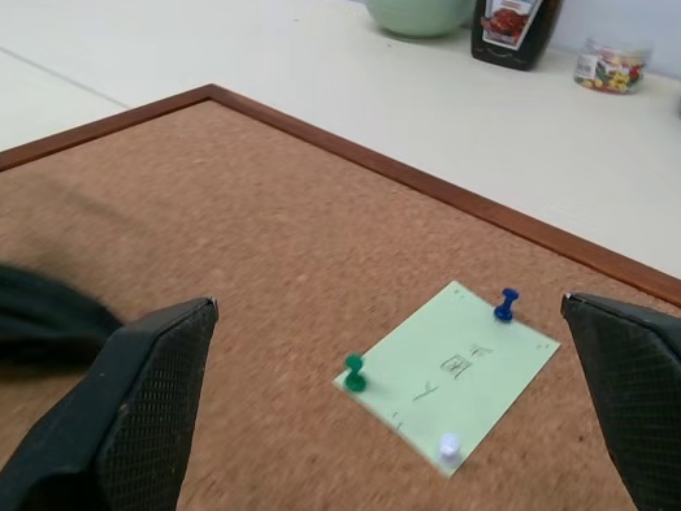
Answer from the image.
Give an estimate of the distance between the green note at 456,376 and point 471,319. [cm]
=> 3.1
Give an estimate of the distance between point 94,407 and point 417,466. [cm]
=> 11.8
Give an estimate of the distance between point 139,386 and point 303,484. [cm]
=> 9.9
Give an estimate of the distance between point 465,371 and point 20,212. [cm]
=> 22.2
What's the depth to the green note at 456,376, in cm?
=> 18.5
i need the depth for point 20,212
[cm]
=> 25.0
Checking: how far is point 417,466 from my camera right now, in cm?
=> 15.7
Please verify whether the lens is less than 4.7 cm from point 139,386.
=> no
